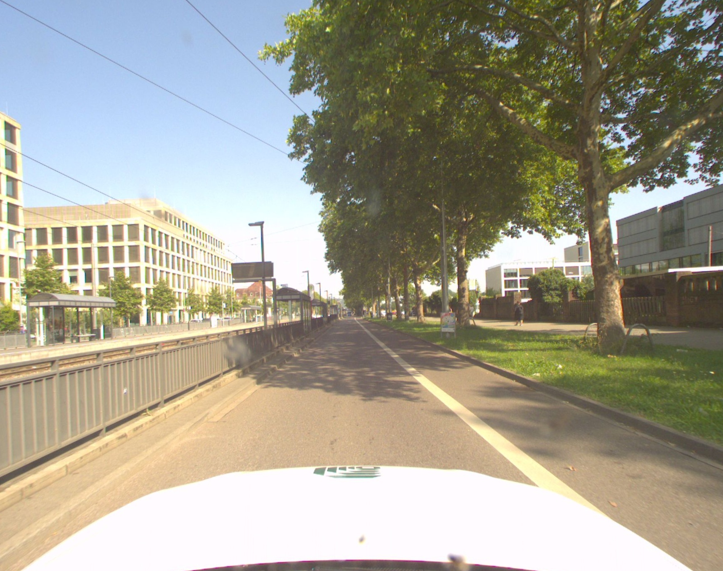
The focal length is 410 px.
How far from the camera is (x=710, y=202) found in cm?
5891

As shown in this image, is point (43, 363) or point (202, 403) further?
point (43, 363)

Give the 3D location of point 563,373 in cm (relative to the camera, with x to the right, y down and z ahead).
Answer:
(362, 158, 748)

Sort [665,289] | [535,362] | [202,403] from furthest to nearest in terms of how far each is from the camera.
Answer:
[665,289] > [535,362] > [202,403]

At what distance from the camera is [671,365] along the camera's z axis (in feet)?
28.4

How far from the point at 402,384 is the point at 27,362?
16858 mm

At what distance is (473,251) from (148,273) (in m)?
58.2

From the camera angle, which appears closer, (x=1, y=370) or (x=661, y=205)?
(x=1, y=370)

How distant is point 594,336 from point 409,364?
5229 millimetres

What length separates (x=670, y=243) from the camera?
66.1 meters

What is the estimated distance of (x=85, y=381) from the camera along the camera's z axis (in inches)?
161

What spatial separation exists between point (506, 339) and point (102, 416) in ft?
48.7

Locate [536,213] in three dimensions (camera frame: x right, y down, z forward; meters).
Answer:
(8.50, -3.45, 20.78)

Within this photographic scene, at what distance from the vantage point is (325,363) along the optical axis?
12363 millimetres

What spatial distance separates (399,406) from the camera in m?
6.34

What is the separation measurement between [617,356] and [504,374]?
298 centimetres

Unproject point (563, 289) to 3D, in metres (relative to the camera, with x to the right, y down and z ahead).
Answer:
(14.17, 0.37, 29.63)

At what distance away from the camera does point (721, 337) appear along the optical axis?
13.6 m

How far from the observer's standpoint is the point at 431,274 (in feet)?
192

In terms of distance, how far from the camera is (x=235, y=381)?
8698 mm

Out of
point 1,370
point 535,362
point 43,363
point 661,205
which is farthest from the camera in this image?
point 661,205

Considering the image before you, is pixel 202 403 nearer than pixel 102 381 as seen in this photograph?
No

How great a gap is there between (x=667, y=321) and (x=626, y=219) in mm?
65111
